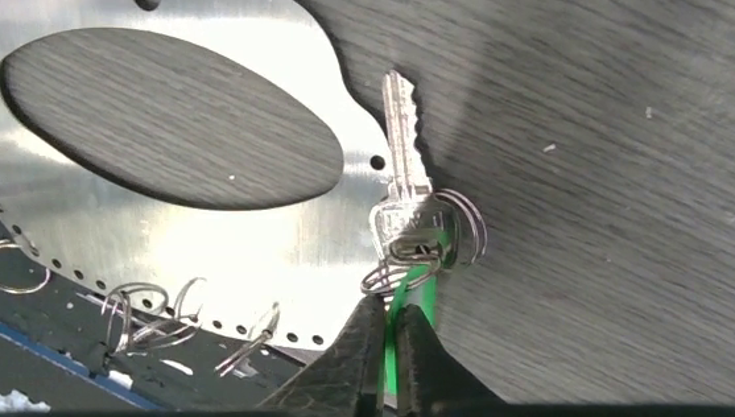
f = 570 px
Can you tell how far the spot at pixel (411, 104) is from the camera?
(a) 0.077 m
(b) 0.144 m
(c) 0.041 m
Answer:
(b) 0.144 m
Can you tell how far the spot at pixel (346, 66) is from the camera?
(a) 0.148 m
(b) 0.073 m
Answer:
(a) 0.148 m
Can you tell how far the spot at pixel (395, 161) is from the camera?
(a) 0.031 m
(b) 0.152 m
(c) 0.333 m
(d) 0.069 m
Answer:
(b) 0.152 m
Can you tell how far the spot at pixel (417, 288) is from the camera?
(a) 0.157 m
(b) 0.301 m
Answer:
(a) 0.157 m
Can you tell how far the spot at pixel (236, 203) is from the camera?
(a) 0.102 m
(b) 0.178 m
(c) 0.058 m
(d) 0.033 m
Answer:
(b) 0.178 m
